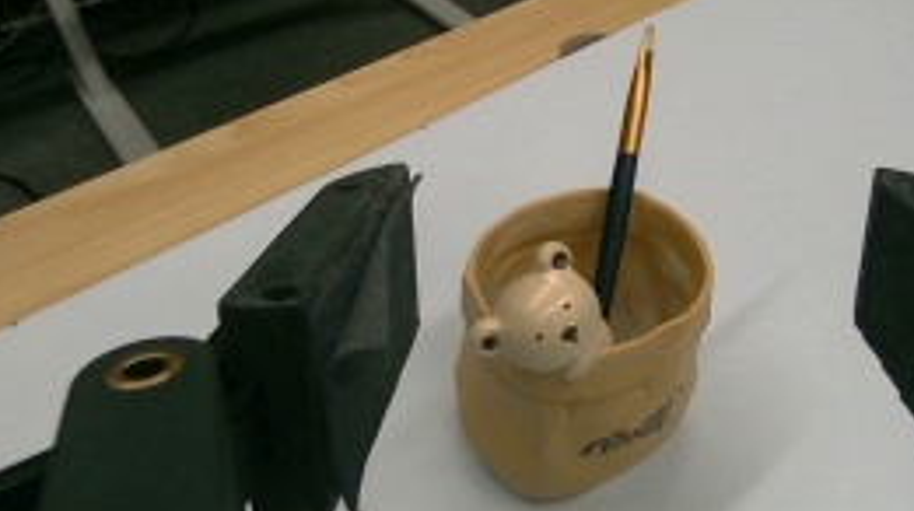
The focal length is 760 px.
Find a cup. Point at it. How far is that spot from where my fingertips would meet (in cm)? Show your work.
Where the fingertips would meet: pixel (629, 236), depth ≈ 11.4 cm
Cup: pixel (583, 379), depth ≈ 21.4 cm
Ahead = object depth − fingertip depth = 21.4 − 11.4 = 10.0 cm
Right of the fingertips ≈ -0.4 cm
Down from the fingertips ≈ 4.7 cm
Straight-line distance = √(ahead² + right² + down²) = √(10.0² + (-0.4)² + 4.7²) = 11.1 cm
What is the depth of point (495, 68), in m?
0.487
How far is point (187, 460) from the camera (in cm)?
5.6
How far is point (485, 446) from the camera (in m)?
0.249
